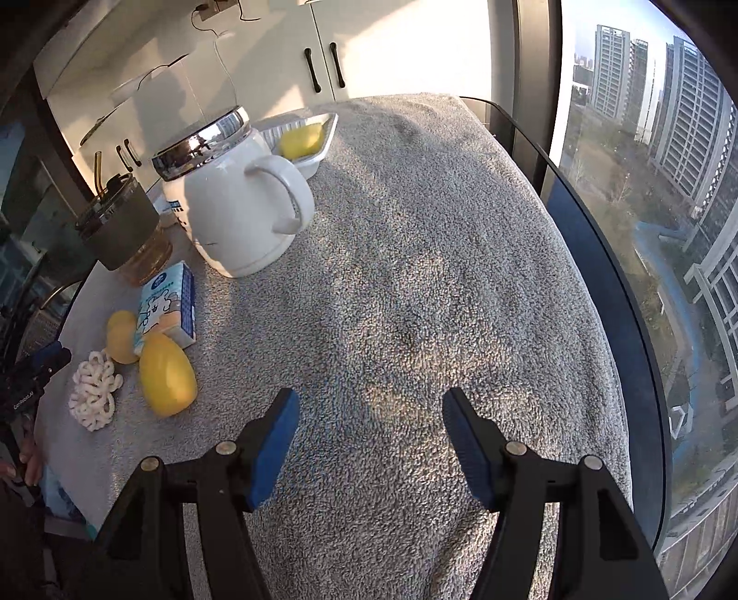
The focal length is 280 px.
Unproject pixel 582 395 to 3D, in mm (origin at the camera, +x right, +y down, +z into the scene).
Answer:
(120, 42, 122)

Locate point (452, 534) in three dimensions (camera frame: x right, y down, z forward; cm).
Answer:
(3.9, 10.0, 10.0)

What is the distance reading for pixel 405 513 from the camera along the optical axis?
0.110 meters

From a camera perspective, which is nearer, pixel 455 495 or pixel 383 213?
pixel 455 495

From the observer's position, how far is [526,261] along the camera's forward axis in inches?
6.94

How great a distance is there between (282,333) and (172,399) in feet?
0.271

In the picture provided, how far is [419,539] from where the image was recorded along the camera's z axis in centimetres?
10.2

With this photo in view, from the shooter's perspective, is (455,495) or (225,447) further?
(455,495)

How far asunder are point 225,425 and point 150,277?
0.214 m

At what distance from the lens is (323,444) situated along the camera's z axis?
135 millimetres

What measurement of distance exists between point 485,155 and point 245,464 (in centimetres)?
33.9

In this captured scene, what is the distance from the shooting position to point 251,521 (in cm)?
11.4

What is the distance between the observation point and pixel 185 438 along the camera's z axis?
5.67 inches

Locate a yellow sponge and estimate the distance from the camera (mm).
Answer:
(300, 140), 300 mm

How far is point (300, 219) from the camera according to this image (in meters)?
0.176

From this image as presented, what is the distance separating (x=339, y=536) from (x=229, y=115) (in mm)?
246

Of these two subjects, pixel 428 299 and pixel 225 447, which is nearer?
pixel 225 447

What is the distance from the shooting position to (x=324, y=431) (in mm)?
138
